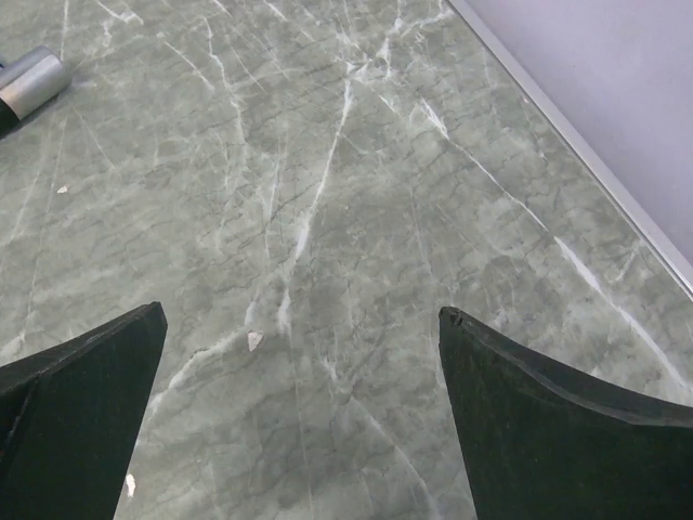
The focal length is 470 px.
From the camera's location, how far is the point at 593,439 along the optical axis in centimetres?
6.8

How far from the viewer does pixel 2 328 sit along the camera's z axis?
0.662 ft

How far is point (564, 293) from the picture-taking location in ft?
0.75

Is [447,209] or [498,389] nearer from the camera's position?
[498,389]

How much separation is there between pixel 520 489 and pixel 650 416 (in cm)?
3.5

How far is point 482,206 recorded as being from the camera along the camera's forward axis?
0.25 meters

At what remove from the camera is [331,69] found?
0.950ft

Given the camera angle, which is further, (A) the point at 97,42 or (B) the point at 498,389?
(A) the point at 97,42

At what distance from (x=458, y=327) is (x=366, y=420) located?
0.275 feet

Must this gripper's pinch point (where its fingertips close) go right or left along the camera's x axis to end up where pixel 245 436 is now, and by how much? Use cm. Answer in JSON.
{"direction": "left", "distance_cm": 2.6}

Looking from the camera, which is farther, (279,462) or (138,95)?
(138,95)

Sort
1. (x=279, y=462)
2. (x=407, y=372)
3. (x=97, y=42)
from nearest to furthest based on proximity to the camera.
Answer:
(x=279, y=462) → (x=407, y=372) → (x=97, y=42)

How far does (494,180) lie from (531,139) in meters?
0.04

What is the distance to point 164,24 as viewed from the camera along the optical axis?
303 mm

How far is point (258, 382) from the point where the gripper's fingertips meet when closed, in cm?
6.5

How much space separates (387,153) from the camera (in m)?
0.26

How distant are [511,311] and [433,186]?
7.6 centimetres

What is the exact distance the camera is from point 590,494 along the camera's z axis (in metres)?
0.07

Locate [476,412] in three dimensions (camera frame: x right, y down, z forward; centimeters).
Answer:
(3.1, 3.7, 11.6)

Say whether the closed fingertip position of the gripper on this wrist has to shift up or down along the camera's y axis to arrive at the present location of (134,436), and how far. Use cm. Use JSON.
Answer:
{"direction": "down", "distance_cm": 3.0}

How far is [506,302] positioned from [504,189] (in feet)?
0.21

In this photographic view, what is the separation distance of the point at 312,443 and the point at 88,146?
0.656 ft

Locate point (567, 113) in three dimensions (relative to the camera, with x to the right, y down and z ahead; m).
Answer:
(0.141, -0.094, 0.309)

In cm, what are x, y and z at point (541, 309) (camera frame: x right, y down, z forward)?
(9.0, 2.3, 22.3)

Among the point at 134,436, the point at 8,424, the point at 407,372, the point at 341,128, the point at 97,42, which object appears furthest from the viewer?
the point at 97,42

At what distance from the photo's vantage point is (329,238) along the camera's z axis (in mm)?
234

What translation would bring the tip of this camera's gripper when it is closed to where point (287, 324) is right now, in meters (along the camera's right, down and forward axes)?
(-0.011, 0.011, 0.063)
